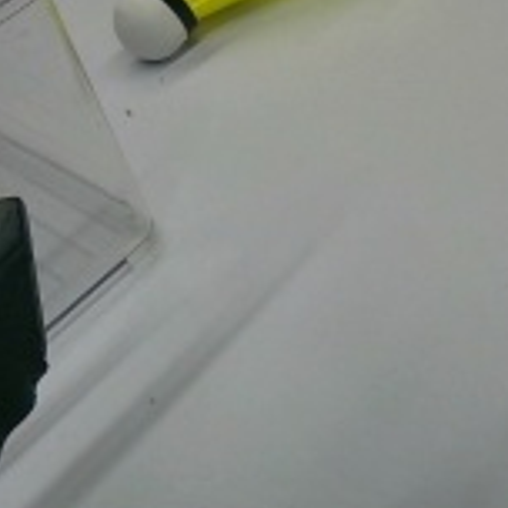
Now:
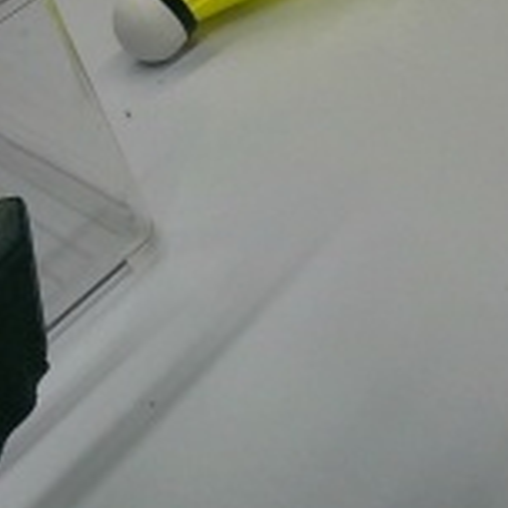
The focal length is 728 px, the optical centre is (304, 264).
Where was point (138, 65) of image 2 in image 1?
[139, 63]
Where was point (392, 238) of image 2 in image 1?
[392, 237]
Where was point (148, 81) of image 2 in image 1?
[149, 80]
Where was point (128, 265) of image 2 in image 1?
[129, 263]
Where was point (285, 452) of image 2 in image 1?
[285, 450]
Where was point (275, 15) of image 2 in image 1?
[276, 12]
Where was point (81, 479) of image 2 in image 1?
[83, 476]
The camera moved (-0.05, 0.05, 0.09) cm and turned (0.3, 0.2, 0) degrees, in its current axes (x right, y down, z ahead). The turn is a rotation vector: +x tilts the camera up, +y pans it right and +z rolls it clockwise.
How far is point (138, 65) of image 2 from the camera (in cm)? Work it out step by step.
In image 1: (139, 63)
Lens distortion: small
With the camera's turn undone = (139, 63) rotated by (-0.3, -0.2, 0) degrees = (137, 67)
Disparity in y = 67 - 65 = 2 px, too small to triangulate
Estimated depth ~ 27.2 cm
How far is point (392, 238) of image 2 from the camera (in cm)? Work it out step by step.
In image 1: (392, 237)
Lens distortion: small
With the camera's turn undone = (392, 237) rotated by (-0.3, -0.2, 0) degrees = (389, 241)
Disparity in x = 389 - 392 = -3 px, too small to triangulate
Estimated depth ~ 18.7 cm
